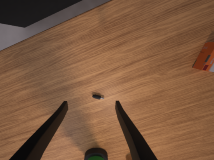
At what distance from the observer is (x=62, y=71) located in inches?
8.71

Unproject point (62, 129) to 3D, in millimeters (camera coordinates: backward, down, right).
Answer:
(-303, 167, -152)

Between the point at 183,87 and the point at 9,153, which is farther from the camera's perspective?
the point at 9,153

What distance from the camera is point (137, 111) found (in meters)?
0.288

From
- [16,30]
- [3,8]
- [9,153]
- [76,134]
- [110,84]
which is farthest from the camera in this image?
[16,30]

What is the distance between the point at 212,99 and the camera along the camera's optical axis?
28.6 centimetres

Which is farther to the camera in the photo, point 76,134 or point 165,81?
point 76,134

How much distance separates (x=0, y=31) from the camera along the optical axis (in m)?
0.793

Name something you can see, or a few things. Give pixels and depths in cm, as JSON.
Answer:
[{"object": "plug", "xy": [97, 96], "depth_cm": 24.7}, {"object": "box", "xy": [212, 58], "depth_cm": 20.7}]

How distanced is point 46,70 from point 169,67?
1.023 ft

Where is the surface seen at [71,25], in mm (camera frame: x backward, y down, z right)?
(-182, -117, -76)

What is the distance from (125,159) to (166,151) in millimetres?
161

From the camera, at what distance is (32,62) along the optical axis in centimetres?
20.8

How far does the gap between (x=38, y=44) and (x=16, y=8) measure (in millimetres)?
649

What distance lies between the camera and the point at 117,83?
245 mm

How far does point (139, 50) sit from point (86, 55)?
0.125m

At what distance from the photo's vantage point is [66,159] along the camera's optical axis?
0.369 metres

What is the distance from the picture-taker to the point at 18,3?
1.587 feet
